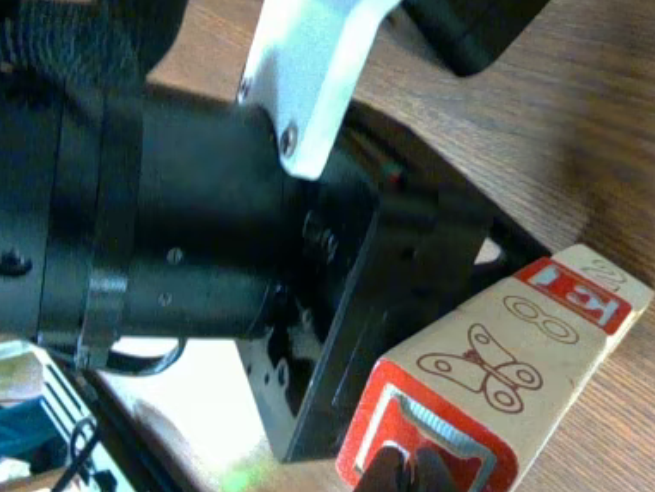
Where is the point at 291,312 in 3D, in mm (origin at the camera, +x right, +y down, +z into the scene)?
(-7, 14, 122)

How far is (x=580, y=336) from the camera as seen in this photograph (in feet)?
0.40

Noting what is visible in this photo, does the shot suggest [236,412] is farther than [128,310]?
Yes

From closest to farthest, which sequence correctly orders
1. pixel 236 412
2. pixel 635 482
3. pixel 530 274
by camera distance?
1. pixel 530 274
2. pixel 635 482
3. pixel 236 412

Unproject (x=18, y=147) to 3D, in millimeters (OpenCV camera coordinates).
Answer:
(-49, -16, 98)

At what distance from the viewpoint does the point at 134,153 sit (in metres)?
0.11

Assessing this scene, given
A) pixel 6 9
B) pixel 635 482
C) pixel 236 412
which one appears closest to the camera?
pixel 6 9

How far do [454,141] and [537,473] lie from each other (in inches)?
5.34

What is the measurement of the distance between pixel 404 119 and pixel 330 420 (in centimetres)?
15.7

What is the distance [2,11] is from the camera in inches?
3.67

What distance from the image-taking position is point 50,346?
0.385 feet

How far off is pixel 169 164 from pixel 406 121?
0.490ft

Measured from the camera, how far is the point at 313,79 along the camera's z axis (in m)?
0.11

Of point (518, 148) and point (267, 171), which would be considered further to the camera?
point (518, 148)

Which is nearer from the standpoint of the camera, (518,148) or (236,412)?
(518,148)

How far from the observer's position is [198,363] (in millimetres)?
370

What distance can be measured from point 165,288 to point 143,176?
2.2 cm

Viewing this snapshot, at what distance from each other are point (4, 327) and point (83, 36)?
5.3 cm

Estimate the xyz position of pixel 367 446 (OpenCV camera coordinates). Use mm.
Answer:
(7, 36, 99)

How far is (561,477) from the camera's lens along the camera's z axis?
199 mm

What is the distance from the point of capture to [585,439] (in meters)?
0.19

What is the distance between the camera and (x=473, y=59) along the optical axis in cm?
11.1

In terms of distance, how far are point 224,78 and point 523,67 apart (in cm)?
18.2
